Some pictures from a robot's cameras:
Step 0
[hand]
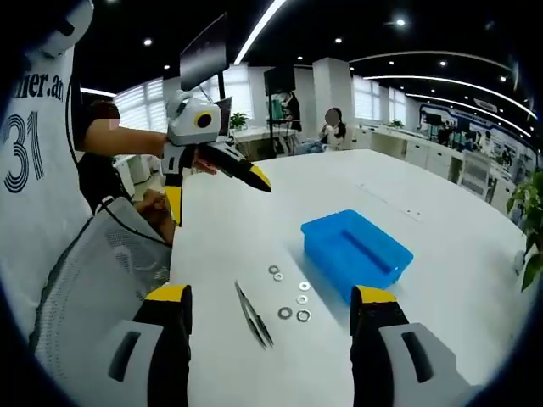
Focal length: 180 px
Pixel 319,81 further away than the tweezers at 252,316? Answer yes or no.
yes

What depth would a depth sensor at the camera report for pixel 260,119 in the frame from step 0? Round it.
4.1 m

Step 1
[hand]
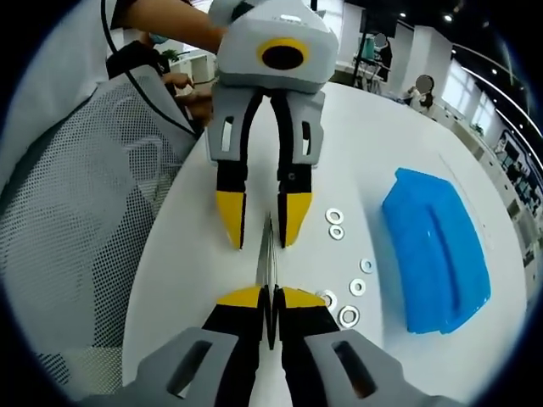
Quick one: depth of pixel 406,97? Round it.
1.4 m

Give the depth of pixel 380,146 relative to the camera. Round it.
0.3 m

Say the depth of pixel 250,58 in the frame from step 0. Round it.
3.3 m

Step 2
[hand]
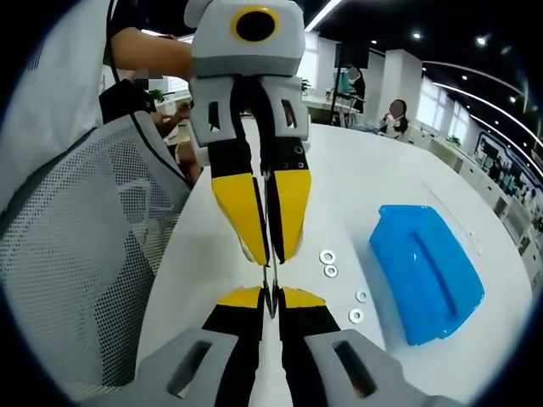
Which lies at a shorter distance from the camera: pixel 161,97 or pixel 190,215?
pixel 190,215

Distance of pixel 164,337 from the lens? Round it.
0.1 m

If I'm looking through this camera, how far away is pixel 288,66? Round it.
0.1 m

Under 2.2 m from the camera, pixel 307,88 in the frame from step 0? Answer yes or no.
no

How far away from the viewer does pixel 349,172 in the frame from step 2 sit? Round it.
0.4 m

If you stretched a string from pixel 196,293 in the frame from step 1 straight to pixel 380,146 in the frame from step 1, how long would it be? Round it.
0.4 m

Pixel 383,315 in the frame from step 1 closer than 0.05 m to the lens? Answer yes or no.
no

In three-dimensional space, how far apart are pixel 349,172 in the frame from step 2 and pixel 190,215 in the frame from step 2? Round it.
0.3 m

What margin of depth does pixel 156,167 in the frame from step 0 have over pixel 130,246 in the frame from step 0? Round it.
3.4 m

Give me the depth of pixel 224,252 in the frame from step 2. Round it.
0.2 m

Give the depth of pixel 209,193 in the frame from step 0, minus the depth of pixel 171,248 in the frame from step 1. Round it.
0.4 m

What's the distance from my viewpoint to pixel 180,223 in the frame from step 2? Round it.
0.2 m

